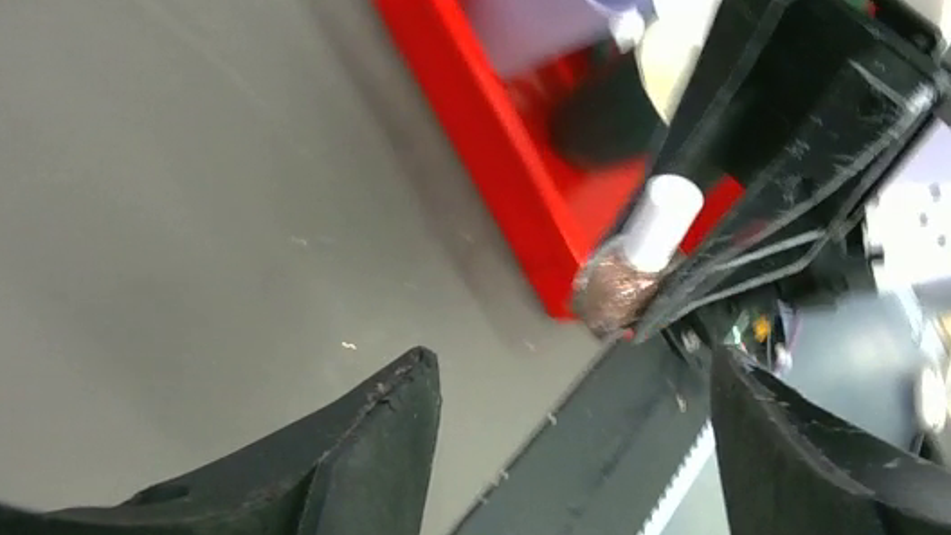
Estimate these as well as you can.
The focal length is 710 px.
1. How wide is the white cap near <669, 208>, for grasping purposes? In mm, please. Answer in JSON.
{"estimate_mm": 17}
2. So how long's the white cap near <669, 208>? In mm, please. Answer in JSON.
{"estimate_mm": 33}
3. Based on this photo, what's the distance between the white cap near <669, 208> and the lilac tube near <555, 9>? In mm, please. Answer in JSON.
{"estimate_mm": 247}
